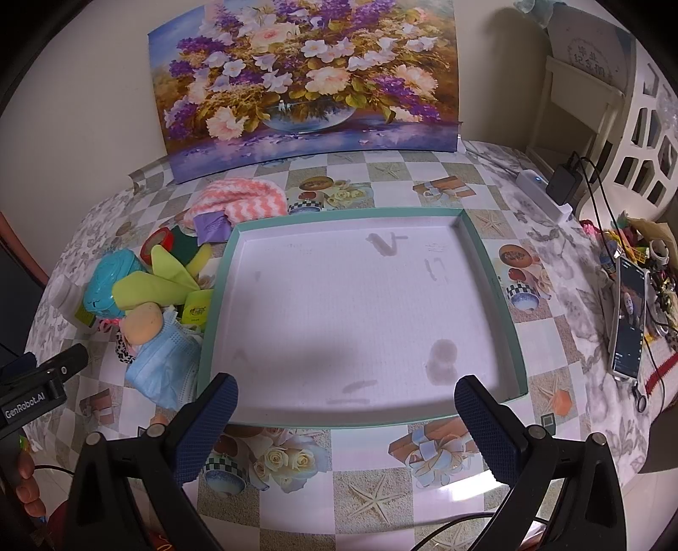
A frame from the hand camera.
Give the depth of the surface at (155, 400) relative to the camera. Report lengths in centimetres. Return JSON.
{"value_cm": 18.8}
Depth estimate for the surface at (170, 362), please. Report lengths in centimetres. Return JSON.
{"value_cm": 20.0}
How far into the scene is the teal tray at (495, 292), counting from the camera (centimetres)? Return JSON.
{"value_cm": 23.7}
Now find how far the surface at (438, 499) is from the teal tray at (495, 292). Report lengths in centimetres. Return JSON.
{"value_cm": 20.7}
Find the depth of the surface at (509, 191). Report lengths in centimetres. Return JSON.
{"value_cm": 35.5}
